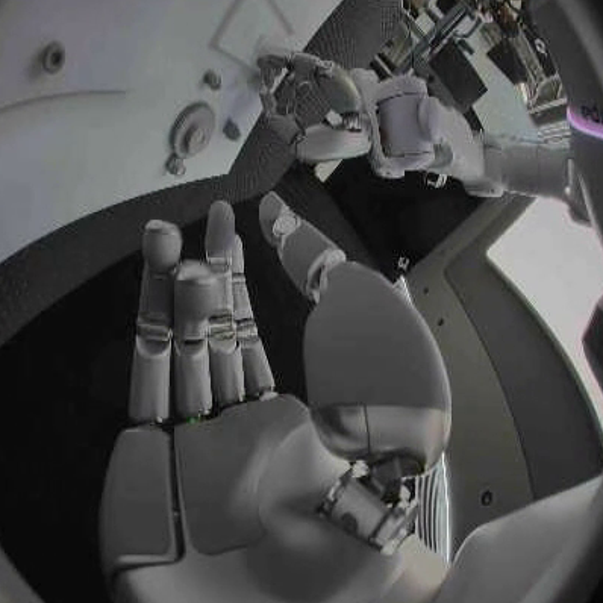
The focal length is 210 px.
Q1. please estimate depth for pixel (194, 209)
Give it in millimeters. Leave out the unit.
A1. 346

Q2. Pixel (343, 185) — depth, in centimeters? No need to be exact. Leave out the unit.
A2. 245

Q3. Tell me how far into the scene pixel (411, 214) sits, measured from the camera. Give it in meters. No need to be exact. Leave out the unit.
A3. 2.29

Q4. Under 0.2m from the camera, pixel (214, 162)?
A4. no

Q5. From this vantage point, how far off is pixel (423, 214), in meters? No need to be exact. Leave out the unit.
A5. 2.23

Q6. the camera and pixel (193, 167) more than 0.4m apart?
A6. no

